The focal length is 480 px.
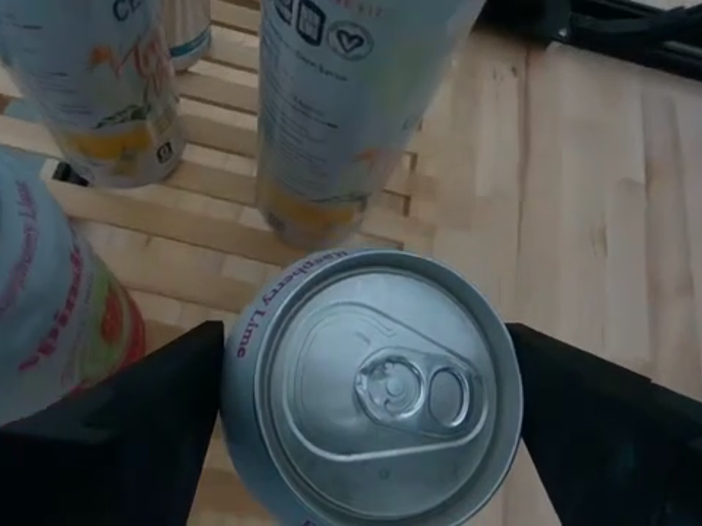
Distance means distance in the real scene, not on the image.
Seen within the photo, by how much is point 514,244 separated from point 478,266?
0.149 feet

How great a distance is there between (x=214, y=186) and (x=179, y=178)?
17 millimetres

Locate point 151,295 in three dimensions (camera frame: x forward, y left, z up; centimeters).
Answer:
(20.9, 9.0, -1.5)

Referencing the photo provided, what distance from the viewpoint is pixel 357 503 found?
87 mm

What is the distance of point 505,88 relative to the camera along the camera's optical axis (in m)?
0.523

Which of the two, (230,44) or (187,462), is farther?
(230,44)

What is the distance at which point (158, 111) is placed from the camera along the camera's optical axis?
7.32 inches

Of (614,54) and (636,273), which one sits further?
(614,54)

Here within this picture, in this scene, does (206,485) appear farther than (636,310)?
No

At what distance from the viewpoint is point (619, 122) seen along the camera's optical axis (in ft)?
1.762

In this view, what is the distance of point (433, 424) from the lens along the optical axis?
0.297 feet

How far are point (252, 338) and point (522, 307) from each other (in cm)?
38.3

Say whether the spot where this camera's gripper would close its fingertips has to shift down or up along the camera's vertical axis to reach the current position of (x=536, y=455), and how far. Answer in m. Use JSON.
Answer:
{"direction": "down", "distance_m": 0.018}

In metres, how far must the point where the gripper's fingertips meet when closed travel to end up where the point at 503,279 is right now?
0.355

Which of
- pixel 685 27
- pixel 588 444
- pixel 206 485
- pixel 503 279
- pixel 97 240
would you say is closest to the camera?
pixel 588 444

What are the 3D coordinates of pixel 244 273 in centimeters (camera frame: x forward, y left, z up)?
(22.0, 5.0, -0.5)

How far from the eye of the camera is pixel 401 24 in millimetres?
105

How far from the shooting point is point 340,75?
0.393 feet

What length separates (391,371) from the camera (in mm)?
92

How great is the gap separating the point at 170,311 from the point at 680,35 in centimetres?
61.7

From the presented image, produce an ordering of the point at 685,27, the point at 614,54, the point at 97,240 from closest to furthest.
1. the point at 97,240
2. the point at 685,27
3. the point at 614,54

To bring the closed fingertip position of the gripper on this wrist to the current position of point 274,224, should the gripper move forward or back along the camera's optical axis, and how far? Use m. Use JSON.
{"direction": "forward", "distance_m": 0.110}

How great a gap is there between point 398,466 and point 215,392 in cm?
3.8

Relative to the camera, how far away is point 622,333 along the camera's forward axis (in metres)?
0.443

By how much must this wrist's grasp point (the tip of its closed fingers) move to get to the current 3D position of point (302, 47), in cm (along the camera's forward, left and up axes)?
(0.7, 1.8, 7.4)

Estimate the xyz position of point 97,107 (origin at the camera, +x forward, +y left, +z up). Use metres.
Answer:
(0.159, 0.088, 0.054)

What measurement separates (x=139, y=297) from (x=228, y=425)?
13.6cm
